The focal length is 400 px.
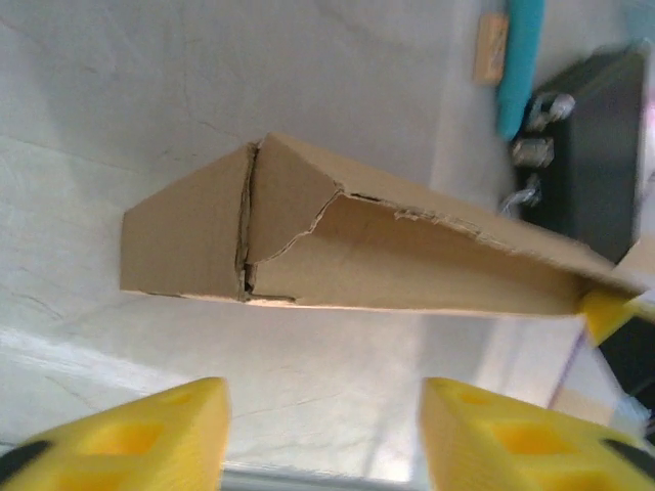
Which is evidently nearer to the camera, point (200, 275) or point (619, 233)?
point (200, 275)

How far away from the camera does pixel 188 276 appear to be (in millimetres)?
154

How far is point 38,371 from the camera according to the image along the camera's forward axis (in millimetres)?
242

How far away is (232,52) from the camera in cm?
26.7

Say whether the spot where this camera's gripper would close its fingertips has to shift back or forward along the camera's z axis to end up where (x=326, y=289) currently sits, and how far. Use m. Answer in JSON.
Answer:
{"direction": "forward", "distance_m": 0.052}

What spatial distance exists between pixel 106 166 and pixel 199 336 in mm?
134

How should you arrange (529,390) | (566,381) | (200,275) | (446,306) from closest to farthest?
(200,275) → (446,306) → (529,390) → (566,381)

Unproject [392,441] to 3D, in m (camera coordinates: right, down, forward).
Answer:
(0.083, 0.229, 0.470)

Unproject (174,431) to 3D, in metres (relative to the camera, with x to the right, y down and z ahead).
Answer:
(-0.024, 0.030, 0.066)

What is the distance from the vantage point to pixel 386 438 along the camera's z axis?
0.46 meters

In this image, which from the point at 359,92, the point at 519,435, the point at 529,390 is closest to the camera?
the point at 519,435

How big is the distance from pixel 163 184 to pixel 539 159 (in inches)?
15.53

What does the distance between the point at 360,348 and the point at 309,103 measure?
9.33 inches

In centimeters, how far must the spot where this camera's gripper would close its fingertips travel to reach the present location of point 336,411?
33.7

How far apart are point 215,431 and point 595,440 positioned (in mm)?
69

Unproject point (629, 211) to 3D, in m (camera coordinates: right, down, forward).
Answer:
(0.443, -0.051, 0.571)

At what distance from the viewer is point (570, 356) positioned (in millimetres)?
791

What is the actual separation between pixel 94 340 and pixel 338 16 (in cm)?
28.9

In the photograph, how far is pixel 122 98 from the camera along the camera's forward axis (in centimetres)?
23.6

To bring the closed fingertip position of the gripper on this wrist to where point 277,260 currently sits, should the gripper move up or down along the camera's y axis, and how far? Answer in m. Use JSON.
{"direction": "up", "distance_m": 0.031}

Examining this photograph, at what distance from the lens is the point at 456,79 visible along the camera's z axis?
398 mm

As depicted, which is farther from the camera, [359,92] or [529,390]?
[529,390]

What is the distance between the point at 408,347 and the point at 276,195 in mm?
370

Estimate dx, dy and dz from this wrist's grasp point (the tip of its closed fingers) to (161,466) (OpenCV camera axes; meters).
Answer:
(-0.024, -0.004, -0.036)

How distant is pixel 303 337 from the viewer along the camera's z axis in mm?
356

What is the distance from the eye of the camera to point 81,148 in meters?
0.23

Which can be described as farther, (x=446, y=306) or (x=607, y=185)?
(x=607, y=185)
